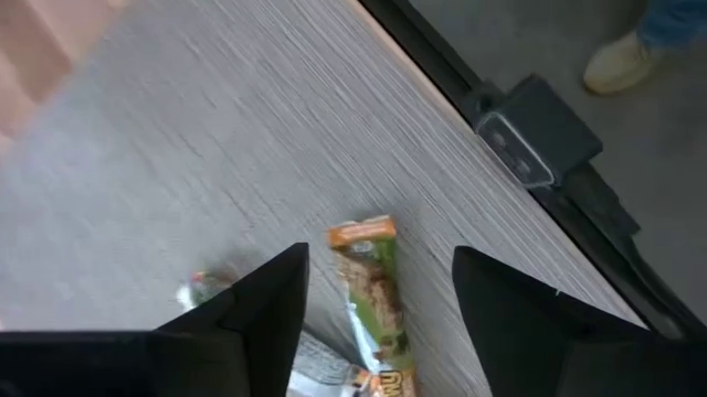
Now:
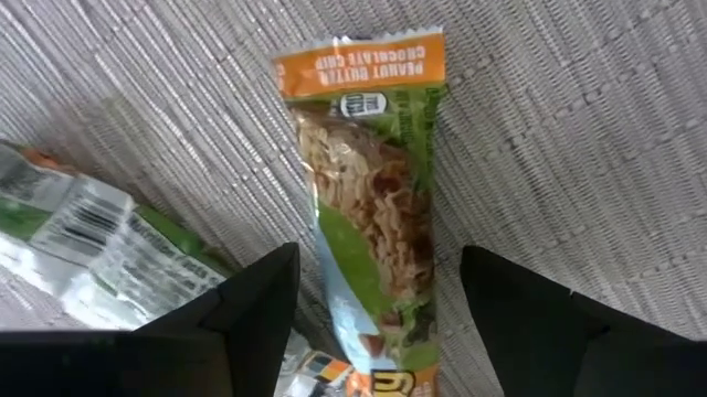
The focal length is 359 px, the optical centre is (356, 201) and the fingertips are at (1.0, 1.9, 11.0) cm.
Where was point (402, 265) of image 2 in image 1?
[387, 314]
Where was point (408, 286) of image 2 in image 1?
[391, 324]
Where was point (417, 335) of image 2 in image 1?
[399, 351]
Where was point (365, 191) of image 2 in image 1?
[367, 282]
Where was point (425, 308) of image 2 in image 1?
[402, 336]
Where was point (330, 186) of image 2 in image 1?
[352, 281]
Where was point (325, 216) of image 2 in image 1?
[352, 297]
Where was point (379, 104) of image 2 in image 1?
[369, 246]
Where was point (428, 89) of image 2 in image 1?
[389, 238]
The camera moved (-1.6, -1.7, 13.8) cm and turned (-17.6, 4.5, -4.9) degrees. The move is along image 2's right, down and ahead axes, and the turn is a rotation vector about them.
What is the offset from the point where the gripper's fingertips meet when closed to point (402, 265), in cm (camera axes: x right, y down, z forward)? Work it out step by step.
Same point in image 1: (387, 314)
Lens distortion: small
Without the rotation = (387, 314) rotated by (17.6, -4.5, 4.9) degrees = (353, 201)
Parallax in y = 201 − 265 = -64 px
Pixels from centre = 201 − 201 = 0 px
Depth = (focal length × move down − pixels from centre × move ahead) / parallax = (359 × (-1.7) − 0 × 13.8) / (-64) = (-610.3 − 0) / (-64) = -610.3 / (-64) = 9.5 cm
Right of the camera = (x − centre x) × depth / focal length = (402 − 356) × 9.5 / 359 = 1.2 cm
Down from the camera = (y − centre y) × depth / focal length = (265 − 201) × 9.5 / 359 = 1.7 cm
Offset = (right, down, depth) − fingertips = (1.2, 1.7, 9.5) − (1.0, 1.9, 11.0) = (0.2, -0.2, -1.5) cm
Would the fingertips close on that exact spot? yes
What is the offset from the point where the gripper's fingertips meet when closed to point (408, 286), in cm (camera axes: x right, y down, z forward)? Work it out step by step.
Same point in image 1: (391, 324)
Lens distortion: small
Without the rotation = (391, 324) rotated by (17.6, -4.5, 4.9) degrees = (356, 210)
Parallax in y = 210 − 286 = -76 px
Pixels from centre = 210 − 201 = 9 px
Depth = (focal length × move down − pixels from centre × move ahead) / parallax = (359 × (-1.7) − 9 × 13.8) / (-76) = (-610.3 − 124.2) / (-76) = -734.5 / (-76) = 9.7 cm
Right of the camera = (x − centre x) × depth / focal length = (408 − 356) × 9.7 / 359 = 1.4 cm
Down from the camera = (y − centre y) × depth / focal length = (286 − 201) × 9.7 / 359 = 2.3 cm
Offset = (right, down, depth) − fingertips = (1.4, 2.3, 9.7) − (1.0, 1.9, 11.0) = (0.4, 0.4, -1.3) cm
Would the fingertips close on that exact spot? yes
